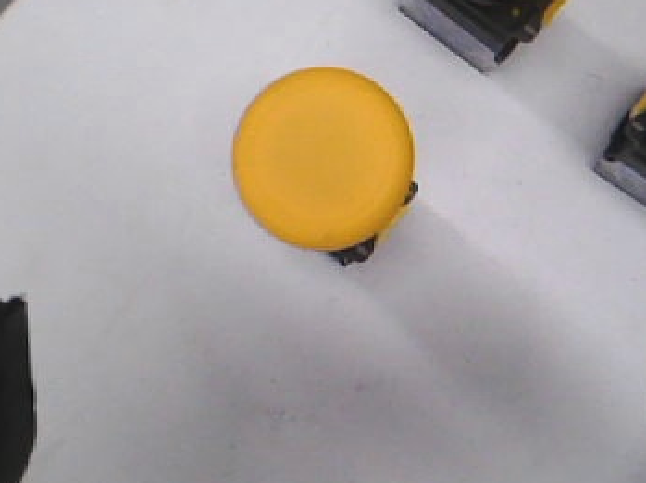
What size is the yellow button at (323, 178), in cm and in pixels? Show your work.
Actual size ≈ 3.8 cm
Edge pixels: (323, 67), (323, 248)
Apparent size = 248 − 67 = 181 px
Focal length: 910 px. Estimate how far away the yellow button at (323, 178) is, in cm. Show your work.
Distance = focal length × actual size ÷ apparent size = 910 × 3.8 ÷ 181 = 19.1 cm
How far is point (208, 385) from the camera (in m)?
0.25
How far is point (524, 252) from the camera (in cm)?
25.7
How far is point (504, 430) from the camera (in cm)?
24.9
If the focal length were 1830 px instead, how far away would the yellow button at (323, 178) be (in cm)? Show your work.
Distance = focal length × actual size ÷ apparent size = 1830 × 3.8 ÷ 181 = 38.4 cm
